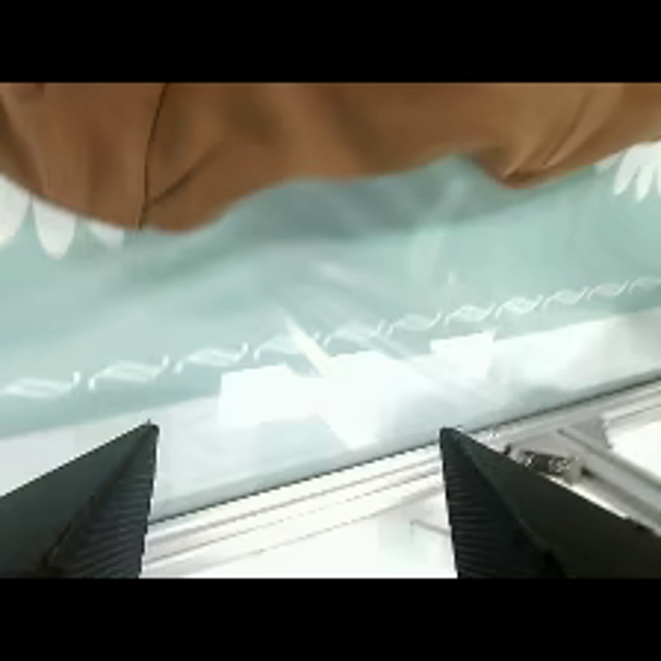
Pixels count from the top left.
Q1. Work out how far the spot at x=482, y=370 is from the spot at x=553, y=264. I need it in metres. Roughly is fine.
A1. 0.07 m.

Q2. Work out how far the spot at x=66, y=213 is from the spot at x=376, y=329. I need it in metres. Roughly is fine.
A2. 0.15 m.

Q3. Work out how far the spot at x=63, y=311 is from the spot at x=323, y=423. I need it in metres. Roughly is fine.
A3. 0.14 m.

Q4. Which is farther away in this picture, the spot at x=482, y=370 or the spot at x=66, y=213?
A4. The spot at x=482, y=370.

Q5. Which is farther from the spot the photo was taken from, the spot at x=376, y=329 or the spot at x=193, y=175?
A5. The spot at x=376, y=329.

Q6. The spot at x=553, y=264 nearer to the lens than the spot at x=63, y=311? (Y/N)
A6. N.

